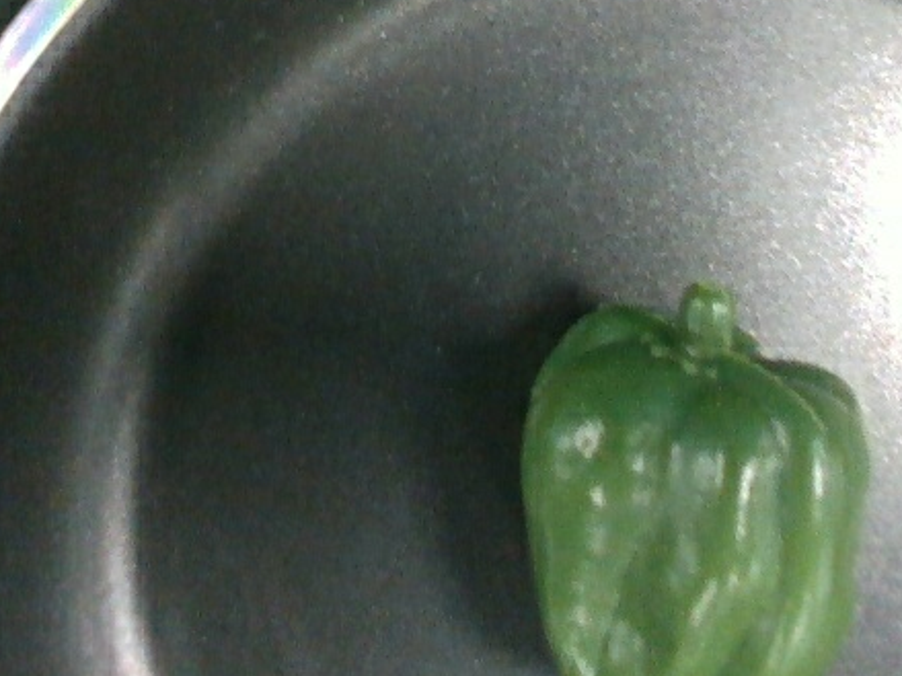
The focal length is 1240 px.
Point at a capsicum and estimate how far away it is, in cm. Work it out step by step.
Location: (697, 467)
Opposite edges: (522, 487), (866, 487)
Size in pixels = 866 - 522 = 344 px
Actual size ≈ 4.4 cm
Distance = focal length · actual size / size in pixels = 1240 · 4.4 / 344 = 15.9 cm
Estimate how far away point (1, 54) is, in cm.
16.4
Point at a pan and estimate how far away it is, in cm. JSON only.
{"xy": [561, 9], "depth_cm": 19.7}
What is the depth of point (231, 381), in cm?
19.9
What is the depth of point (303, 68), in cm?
19.5
